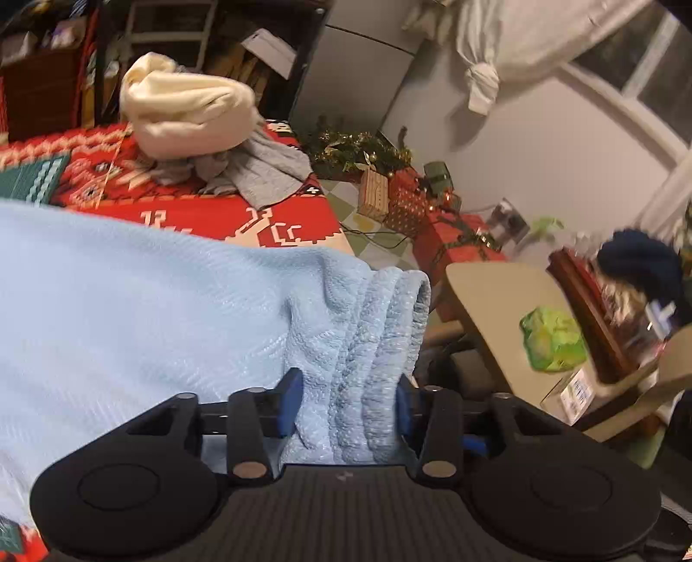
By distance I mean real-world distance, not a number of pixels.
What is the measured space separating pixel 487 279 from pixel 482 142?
0.95 meters

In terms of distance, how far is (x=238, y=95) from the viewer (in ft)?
0.75

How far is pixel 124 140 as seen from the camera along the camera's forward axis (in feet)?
1.07

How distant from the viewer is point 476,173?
122.6cm

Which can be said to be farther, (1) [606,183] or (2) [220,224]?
(1) [606,183]

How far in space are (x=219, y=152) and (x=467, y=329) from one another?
1.324 ft

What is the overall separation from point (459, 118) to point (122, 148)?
1.38 metres

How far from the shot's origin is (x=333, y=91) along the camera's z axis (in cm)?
134.9

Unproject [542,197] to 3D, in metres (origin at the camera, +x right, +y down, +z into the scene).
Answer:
(0.716, -0.380, 0.977)

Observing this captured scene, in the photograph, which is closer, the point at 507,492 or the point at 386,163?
the point at 507,492

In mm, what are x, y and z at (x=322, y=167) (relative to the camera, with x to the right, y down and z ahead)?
(-109, -594, 1343)

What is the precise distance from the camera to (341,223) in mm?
1188

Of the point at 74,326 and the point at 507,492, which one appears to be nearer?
the point at 507,492

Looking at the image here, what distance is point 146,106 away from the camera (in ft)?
0.72

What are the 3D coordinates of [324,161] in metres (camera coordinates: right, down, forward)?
(-0.105, -0.634, 1.353)

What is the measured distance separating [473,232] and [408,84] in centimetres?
104.2

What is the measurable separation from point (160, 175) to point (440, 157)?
139.0 cm

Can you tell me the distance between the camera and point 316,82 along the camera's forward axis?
127.1 centimetres

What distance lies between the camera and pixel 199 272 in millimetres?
211

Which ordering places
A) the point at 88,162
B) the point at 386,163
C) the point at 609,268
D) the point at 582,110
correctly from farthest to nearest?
1. the point at 386,163
2. the point at 582,110
3. the point at 609,268
4. the point at 88,162

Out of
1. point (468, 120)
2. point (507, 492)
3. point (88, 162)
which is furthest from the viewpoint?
point (468, 120)

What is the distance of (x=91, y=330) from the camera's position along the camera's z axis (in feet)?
0.56

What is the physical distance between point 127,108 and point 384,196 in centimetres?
115.6
